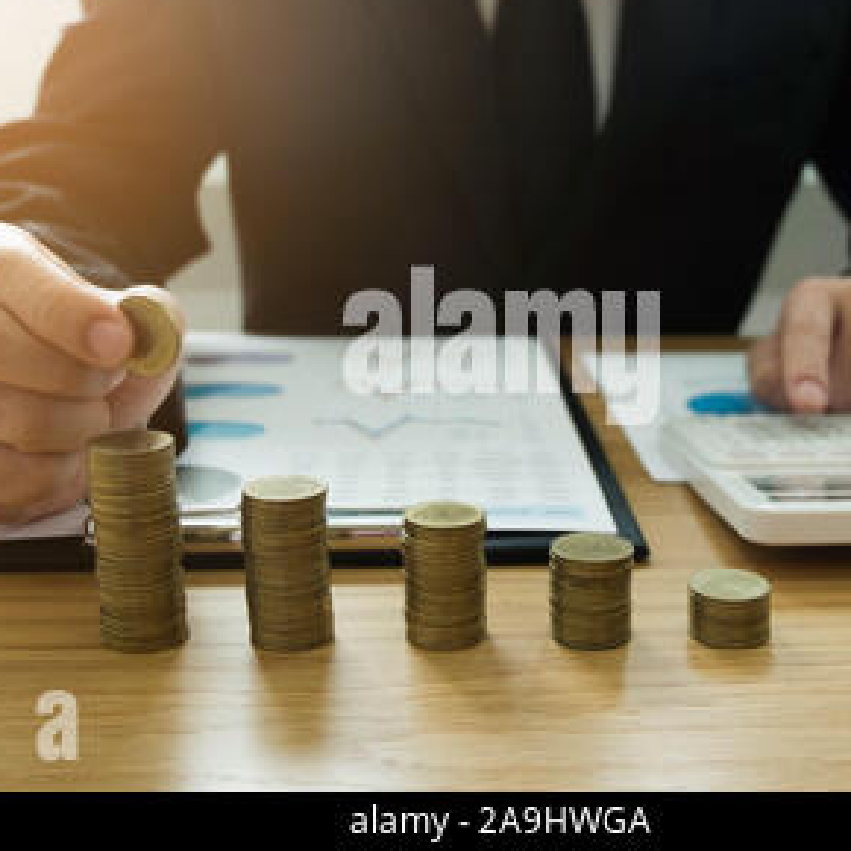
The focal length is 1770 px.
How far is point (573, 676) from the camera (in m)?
0.445
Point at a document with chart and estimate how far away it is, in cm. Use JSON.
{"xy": [368, 441], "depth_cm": 59.8}
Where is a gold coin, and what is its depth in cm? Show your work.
Position in the image: (151, 333)
Edge pixels: (139, 289), (159, 374)
Apparent size = √((159 − 139)² + (374 − 289)²) = 87 px
Actual size ≈ 2.4 cm
Distance from the camera = focal length × actual size / apparent size = 1770 × 2.4 / 87 = 48.8 cm
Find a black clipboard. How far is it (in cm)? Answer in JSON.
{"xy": [233, 556], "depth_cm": 50.2}
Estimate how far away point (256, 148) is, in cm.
88.3
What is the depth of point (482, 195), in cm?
83.0
